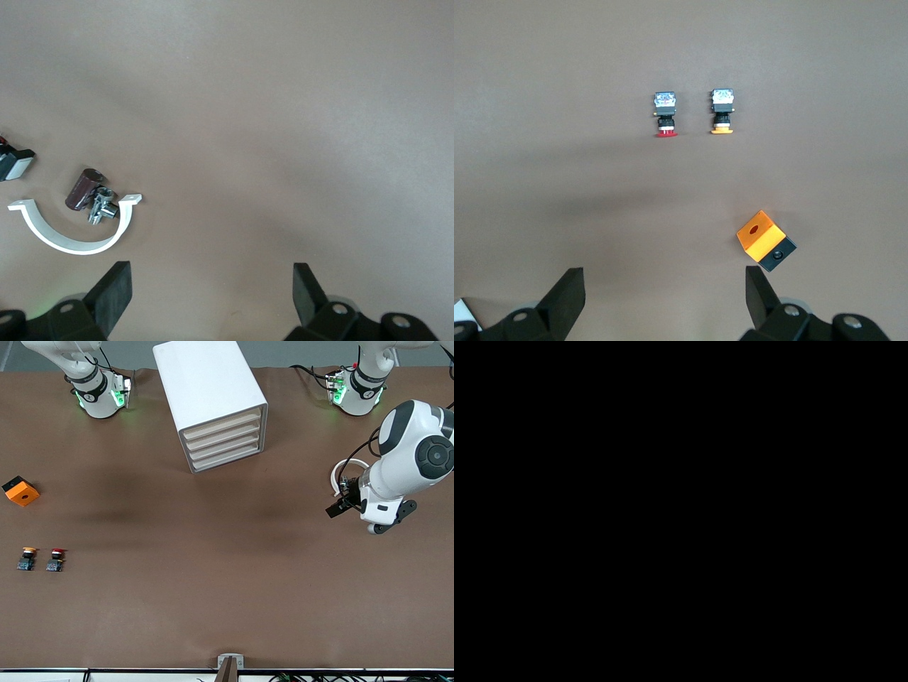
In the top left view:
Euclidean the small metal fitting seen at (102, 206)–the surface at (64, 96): 6.3 inches
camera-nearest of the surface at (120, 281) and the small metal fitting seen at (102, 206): The surface at (120, 281)
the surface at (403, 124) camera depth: 14.7 inches
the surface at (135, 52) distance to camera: 13.9 inches
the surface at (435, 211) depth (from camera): 16.3 inches
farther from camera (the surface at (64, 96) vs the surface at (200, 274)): The surface at (200, 274)
